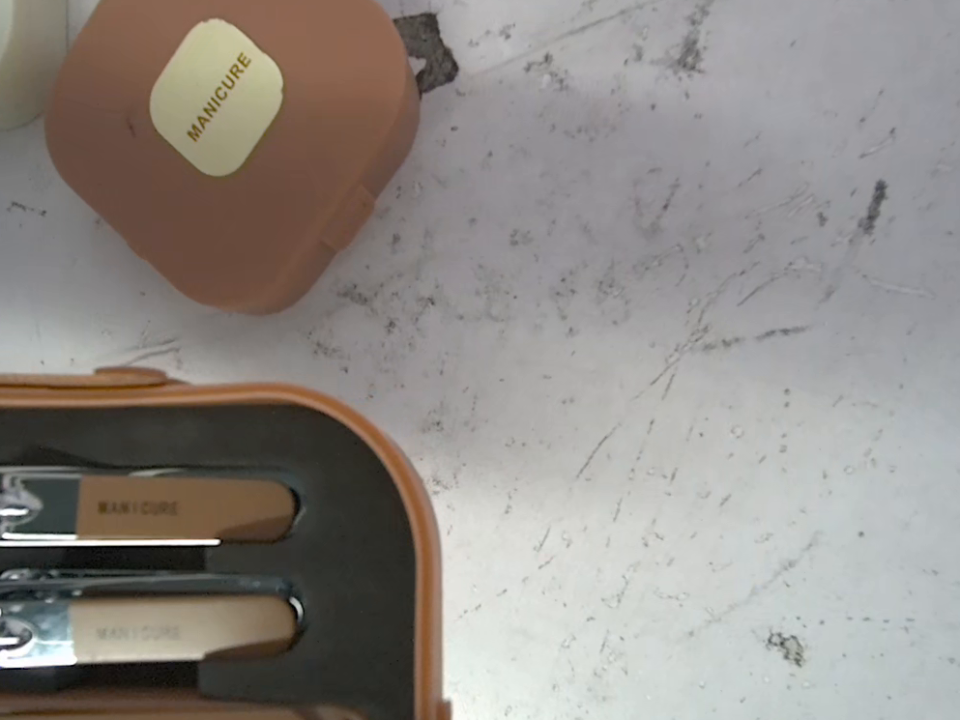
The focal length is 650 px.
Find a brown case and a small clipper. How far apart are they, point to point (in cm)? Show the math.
Brown case: pixel (240, 234), depth ≈ 21.1 cm
Small clipper: pixel (46, 504), depth ≈ 9.7 cm
Difference in the image plane ≈ 6.8 cm
Depth difference = 21.1 - 9.7 = 11.4 cm
Distance = sqrt(difference in the image plane^2 + depth difference^2) = sqrt(6.8^2 + 11.4^2) = 13.3 cm
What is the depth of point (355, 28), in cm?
20.1
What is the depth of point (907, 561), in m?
0.203
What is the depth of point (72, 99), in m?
0.222
